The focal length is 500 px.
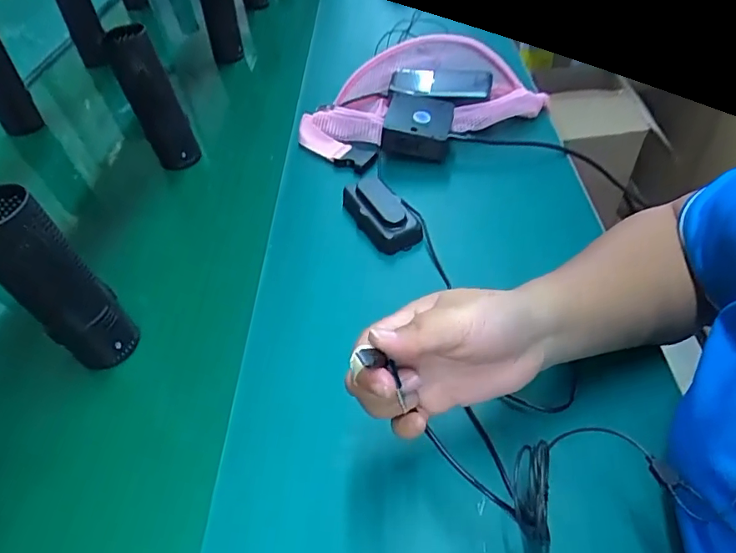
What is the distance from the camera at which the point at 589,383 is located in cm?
37.7

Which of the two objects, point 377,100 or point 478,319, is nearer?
point 478,319

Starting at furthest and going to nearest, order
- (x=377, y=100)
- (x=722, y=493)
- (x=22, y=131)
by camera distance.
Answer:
1. (x=22, y=131)
2. (x=377, y=100)
3. (x=722, y=493)

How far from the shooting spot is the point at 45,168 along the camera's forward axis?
0.798 metres

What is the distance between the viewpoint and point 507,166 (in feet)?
2.007

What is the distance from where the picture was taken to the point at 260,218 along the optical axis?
778 mm

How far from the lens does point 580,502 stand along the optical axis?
318 mm

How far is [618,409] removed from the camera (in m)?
0.366

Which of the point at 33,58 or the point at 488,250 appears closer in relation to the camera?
the point at 488,250

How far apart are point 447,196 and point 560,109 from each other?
46.1 cm

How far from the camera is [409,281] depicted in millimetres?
540

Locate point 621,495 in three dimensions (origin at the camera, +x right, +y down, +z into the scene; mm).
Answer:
(159, 137, 314)

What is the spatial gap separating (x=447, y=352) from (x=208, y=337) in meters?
0.815

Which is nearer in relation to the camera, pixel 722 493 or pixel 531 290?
pixel 722 493

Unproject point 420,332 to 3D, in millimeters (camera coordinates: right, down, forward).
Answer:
(28, 30, 268)

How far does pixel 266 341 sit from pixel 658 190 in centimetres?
90.8

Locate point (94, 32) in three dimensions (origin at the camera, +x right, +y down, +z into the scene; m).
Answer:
(-0.464, -0.414, 0.848)

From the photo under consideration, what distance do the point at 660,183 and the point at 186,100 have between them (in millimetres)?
1360

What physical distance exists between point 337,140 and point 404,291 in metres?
0.221

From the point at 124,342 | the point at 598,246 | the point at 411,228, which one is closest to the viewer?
the point at 598,246

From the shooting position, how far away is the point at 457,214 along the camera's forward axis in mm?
641

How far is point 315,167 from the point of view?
0.613 m

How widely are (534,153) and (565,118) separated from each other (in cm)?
42.2
